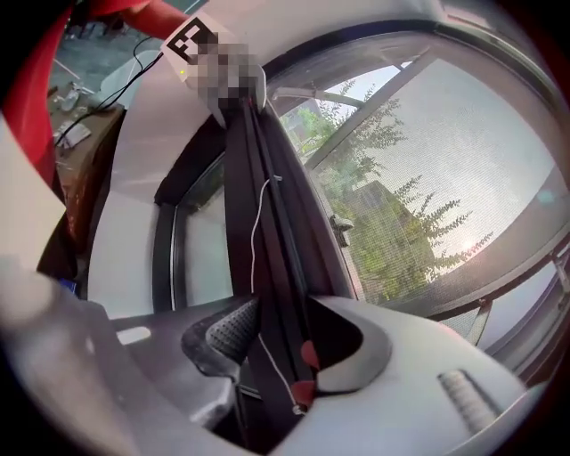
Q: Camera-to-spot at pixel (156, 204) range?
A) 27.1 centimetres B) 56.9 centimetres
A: B
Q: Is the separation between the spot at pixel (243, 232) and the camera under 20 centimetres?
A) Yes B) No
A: A
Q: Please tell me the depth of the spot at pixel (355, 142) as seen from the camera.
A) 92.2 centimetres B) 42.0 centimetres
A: B
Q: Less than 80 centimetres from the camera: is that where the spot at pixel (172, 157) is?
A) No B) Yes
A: B
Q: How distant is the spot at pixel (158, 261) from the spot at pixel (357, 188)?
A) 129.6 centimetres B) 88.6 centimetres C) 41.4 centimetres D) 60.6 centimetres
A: B
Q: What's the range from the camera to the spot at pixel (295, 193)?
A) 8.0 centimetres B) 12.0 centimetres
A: B
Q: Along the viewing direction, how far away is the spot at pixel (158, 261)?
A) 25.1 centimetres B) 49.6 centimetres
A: B
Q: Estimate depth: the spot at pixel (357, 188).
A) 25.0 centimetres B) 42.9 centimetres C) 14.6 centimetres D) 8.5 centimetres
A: B
